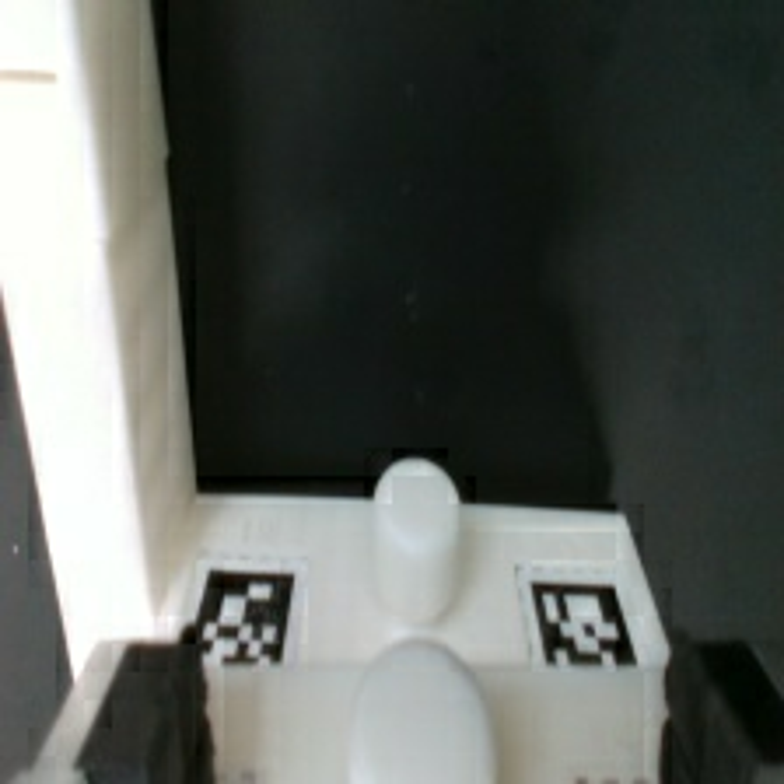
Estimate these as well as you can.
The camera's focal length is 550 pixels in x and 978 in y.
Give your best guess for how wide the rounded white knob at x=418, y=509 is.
1.7 centimeters
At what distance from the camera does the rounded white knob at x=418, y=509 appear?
12.0 centimeters
